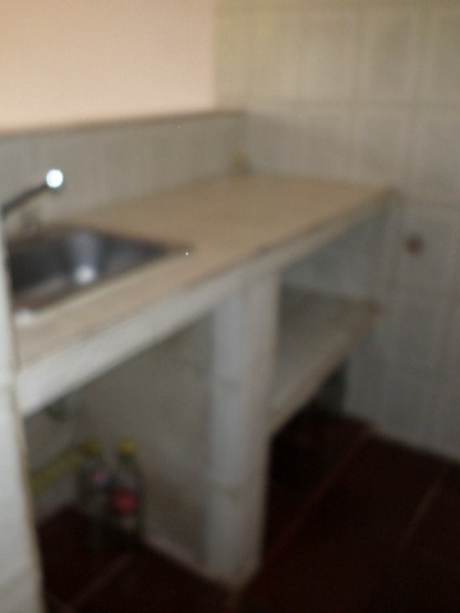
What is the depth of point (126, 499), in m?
1.667
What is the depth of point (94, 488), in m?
1.673
